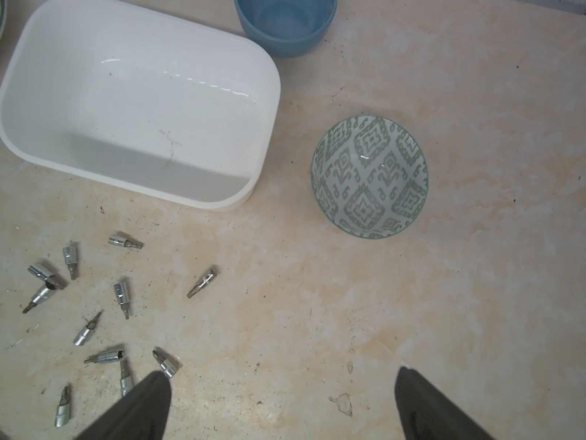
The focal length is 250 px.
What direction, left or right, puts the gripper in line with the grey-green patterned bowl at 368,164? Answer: Right
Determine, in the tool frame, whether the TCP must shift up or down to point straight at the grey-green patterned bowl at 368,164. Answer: Up
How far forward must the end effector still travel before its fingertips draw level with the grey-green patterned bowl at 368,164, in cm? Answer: 22.8 cm
